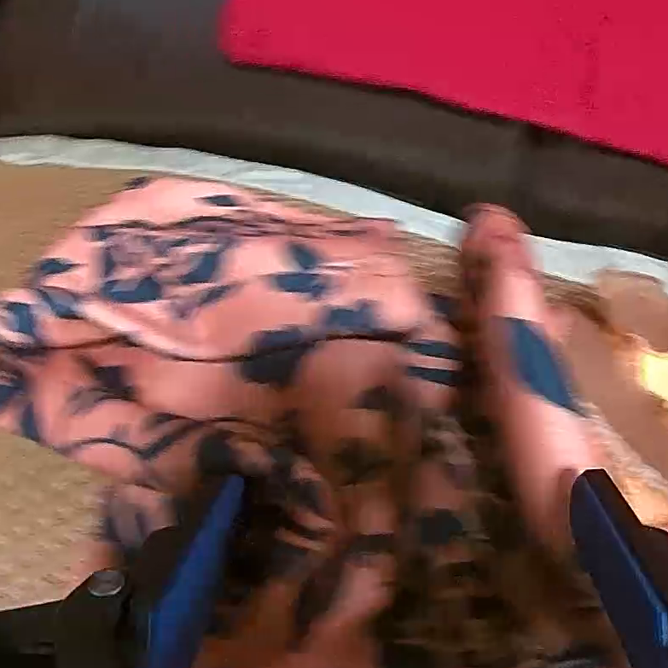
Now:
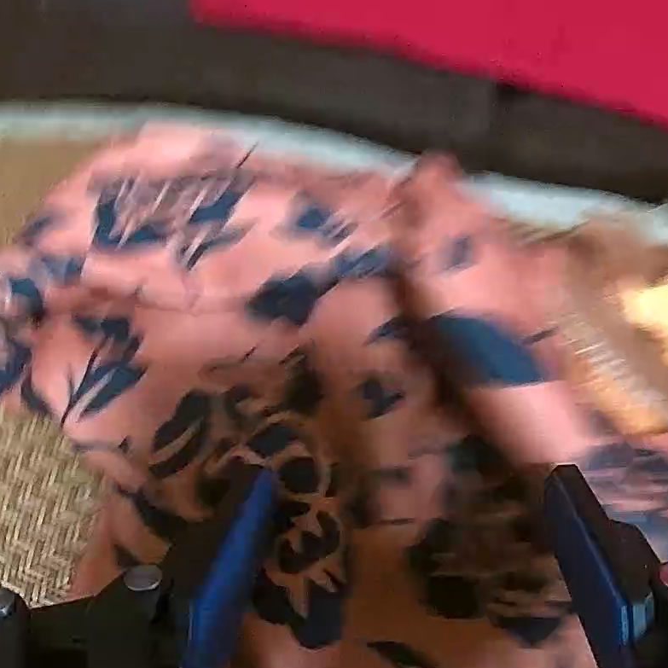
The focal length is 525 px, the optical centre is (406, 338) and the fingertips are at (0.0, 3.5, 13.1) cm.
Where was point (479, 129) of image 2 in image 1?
[505, 178]
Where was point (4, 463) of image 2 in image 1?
[1, 487]
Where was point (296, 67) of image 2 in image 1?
[322, 113]
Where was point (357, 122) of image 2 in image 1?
[379, 169]
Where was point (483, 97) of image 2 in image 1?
[511, 145]
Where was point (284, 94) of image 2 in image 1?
[309, 139]
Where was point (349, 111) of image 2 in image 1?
[373, 158]
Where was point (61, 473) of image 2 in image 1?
[54, 505]
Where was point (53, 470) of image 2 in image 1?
[46, 500]
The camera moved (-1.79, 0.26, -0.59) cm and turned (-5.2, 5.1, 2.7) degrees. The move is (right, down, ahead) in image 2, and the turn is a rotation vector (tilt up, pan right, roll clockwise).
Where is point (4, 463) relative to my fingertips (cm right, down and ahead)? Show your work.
In image 1: (1, 487)
Lens distortion: too large to triangulate
Depth ≈ 14.7 cm
Right of the camera ≈ -14.7 cm
Down from the camera ≈ 4.6 cm
Offset = (right, down, depth) - fingertips = (-14.7, 4.6, 14.7) - (0.0, 3.5, 13.1) = (-14.7, 1.1, 1.6) cm
Would closing now pinch that exact spot? no
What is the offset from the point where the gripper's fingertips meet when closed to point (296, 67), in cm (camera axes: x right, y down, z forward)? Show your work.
In image 1: (322, 113)
Lens distortion: too large to triangulate
Depth ≈ 28.6 cm
Right of the camera ≈ -6.7 cm
Down from the camera ≈ -16.6 cm
Offset = (right, down, depth) - fingertips = (-6.7, -16.6, 28.6) - (0.0, 3.5, 13.1) = (-6.7, -20.1, 15.5) cm
Would closing now pinch that exact spot? no
